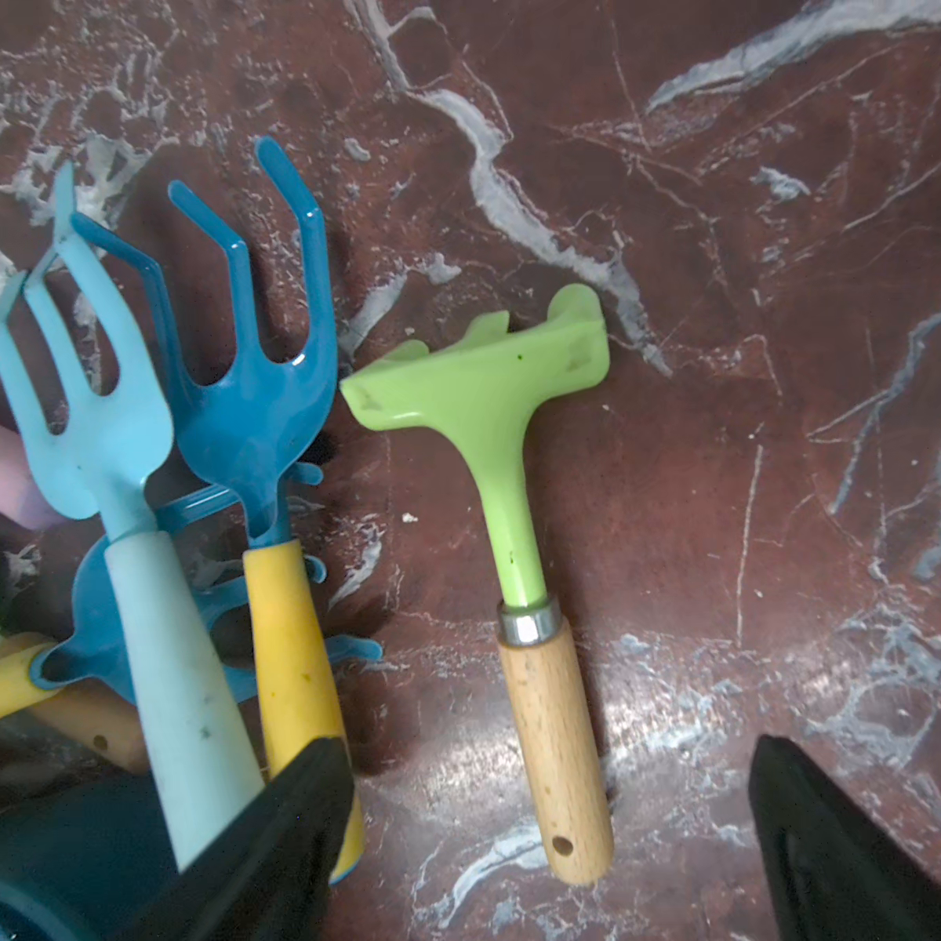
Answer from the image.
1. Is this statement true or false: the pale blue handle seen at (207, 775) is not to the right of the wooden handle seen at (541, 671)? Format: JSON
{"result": "true"}
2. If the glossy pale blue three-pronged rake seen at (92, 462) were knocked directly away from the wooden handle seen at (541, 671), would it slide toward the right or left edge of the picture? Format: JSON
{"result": "left"}
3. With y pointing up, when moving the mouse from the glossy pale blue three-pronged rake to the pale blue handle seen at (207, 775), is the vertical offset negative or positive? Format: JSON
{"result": "negative"}
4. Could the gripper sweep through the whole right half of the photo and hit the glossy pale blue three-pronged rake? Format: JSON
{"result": "no"}
